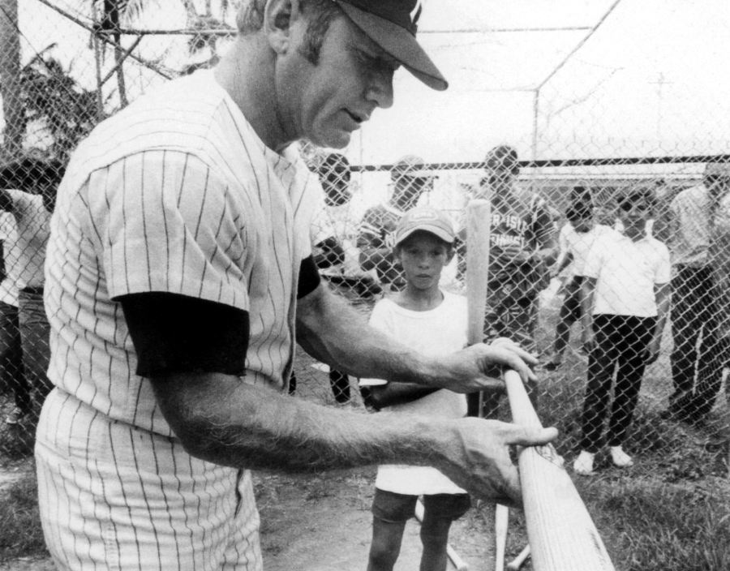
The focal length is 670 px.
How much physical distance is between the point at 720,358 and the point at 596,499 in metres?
2.01

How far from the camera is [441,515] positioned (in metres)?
2.77

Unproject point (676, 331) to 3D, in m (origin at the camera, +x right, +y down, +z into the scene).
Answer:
(2.50, 0.37, 5.39)

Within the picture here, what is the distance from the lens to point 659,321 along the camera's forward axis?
4887 mm

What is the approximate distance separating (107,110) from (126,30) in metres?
0.59

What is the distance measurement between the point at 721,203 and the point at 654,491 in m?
2.31

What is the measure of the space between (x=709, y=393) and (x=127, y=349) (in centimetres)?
501

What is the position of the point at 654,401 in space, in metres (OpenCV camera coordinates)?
(2.38, 0.95, 5.53)

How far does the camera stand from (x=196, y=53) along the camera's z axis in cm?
501

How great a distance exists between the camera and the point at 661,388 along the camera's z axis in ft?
19.7

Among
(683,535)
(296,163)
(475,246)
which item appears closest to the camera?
(296,163)

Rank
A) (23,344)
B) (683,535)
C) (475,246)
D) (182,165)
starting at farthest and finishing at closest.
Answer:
(23,344) > (683,535) > (475,246) > (182,165)

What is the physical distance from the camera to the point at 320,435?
118 cm

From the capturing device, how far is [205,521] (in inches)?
53.4

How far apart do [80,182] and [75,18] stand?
4.32 meters

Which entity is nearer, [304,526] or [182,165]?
[182,165]

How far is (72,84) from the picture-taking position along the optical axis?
4957mm

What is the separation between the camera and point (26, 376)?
4.72m

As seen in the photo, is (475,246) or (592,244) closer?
(475,246)

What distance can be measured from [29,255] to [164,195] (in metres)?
3.81

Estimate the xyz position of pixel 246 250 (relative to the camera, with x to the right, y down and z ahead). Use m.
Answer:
(-0.20, -0.06, 1.15)

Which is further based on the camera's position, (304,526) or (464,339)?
(304,526)

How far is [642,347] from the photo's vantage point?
451cm
